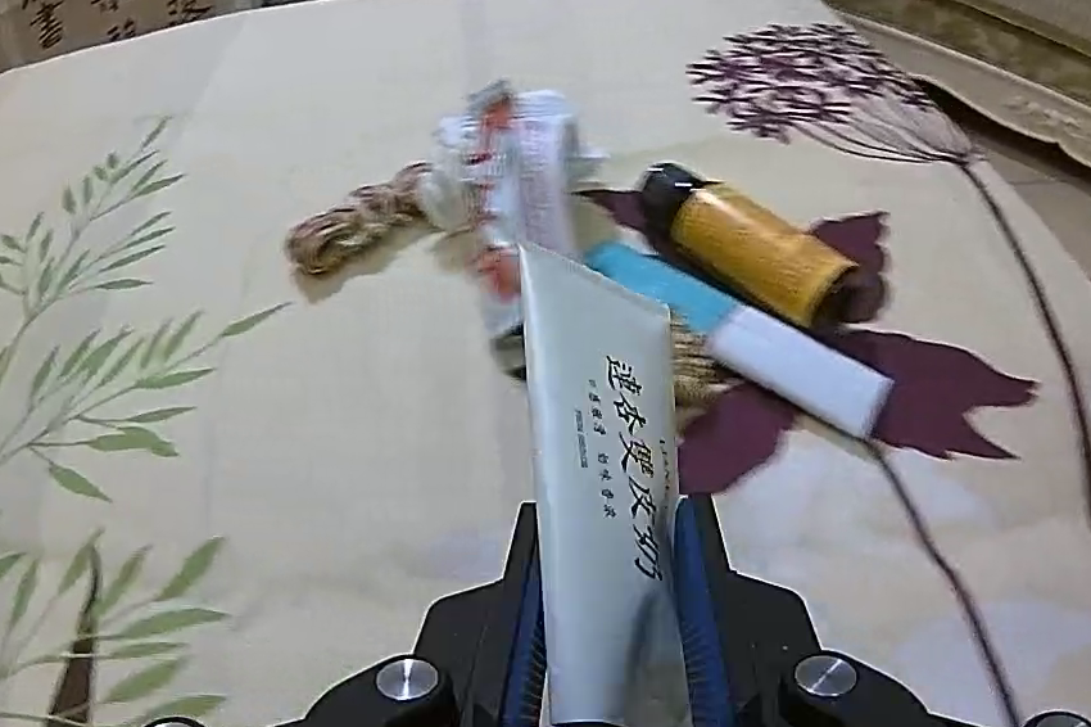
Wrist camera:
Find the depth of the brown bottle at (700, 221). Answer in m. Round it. 0.22 m
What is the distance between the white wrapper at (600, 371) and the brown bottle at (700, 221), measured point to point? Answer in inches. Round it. 4 in
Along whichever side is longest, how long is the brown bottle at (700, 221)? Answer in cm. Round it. 7 cm
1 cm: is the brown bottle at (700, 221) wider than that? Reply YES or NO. YES
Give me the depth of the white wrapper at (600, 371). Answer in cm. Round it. 13 cm
